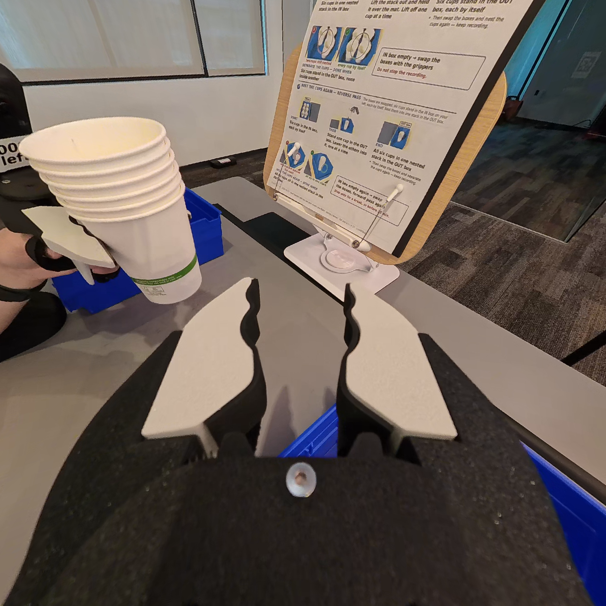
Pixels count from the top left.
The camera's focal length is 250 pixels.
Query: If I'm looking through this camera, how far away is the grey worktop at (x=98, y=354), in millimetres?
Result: 389
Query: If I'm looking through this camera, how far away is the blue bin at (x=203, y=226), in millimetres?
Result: 484
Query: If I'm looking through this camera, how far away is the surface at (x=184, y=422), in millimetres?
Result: 62
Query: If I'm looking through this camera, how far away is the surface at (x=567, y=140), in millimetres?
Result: 4154
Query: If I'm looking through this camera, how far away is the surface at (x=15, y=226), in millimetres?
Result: 204
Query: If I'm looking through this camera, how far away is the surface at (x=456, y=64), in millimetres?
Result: 269
